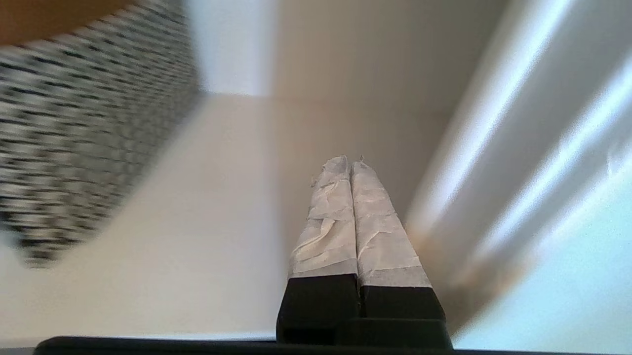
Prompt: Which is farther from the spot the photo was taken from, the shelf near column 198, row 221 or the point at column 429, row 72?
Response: The point at column 429, row 72 is farther.

